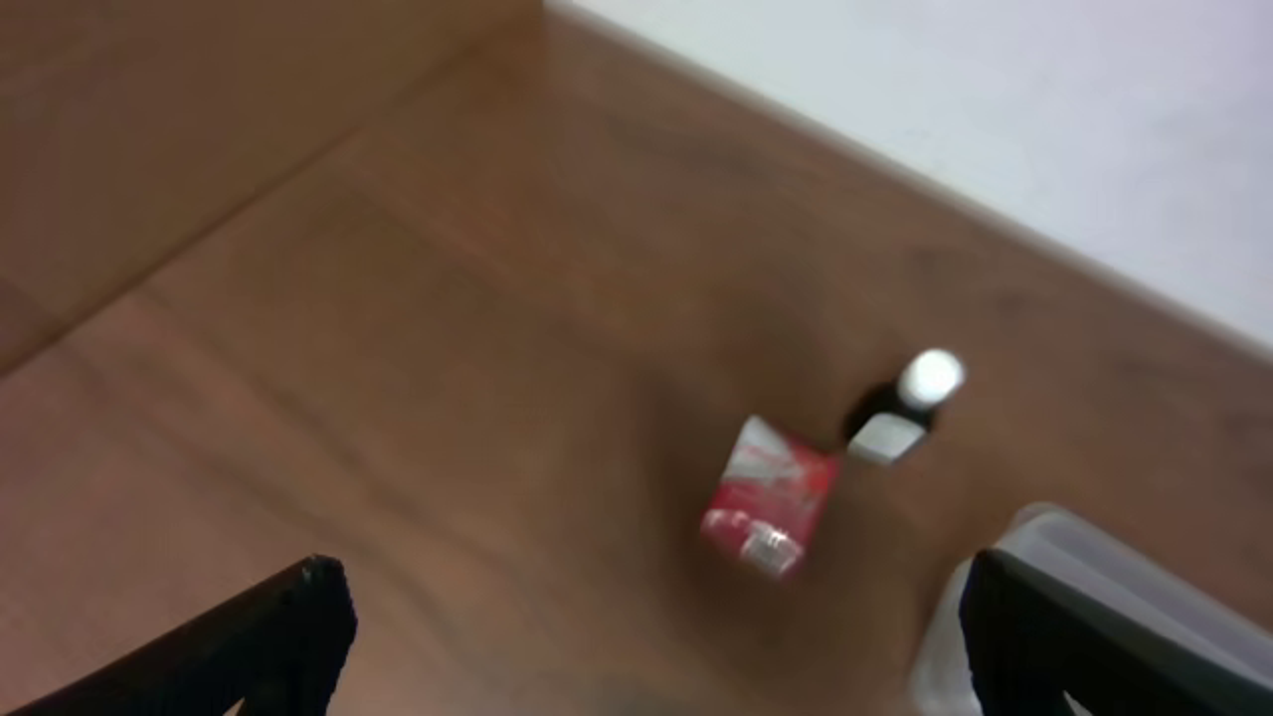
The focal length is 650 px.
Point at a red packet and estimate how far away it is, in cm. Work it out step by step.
Position in the image: (780, 476)
Opposite edges: (744, 559), (794, 442)
Size in pixels = √((794 − 744)² + (559 − 442)²) = 127 px
Actual size ≈ 8.8 cm
Distance = focal length × actual size ÷ size in pixels = 650 × 8.8 ÷ 127 = 45.0 cm
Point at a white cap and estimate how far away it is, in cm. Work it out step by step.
Position in the image: (929, 378)
Opposite edges: (906, 403), (954, 355)
Size in pixels = √((954 − 906)² + (403 − 355)²) = 68 px
Actual size ≈ 4.2 cm
Distance = focal length × actual size ÷ size in pixels = 650 × 4.2 ÷ 68 = 40.1 cm
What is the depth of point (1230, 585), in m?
0.468
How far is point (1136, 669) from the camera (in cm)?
6.3
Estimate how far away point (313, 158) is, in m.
0.604
